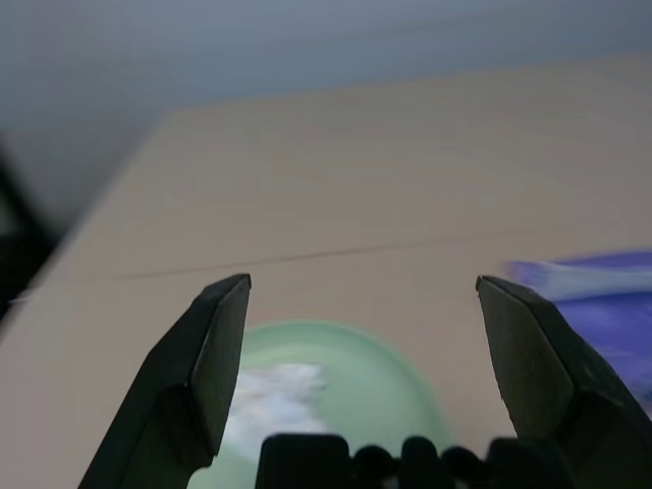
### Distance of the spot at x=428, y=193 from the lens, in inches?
~19.6 inches

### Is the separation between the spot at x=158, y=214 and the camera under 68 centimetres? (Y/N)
Y

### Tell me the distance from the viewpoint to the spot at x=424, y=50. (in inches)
~51.7 inches

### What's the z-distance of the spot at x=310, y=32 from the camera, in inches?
~50.0 inches

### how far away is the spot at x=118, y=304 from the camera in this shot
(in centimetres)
~39.4 centimetres

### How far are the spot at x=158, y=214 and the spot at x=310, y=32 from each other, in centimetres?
~99.1 centimetres

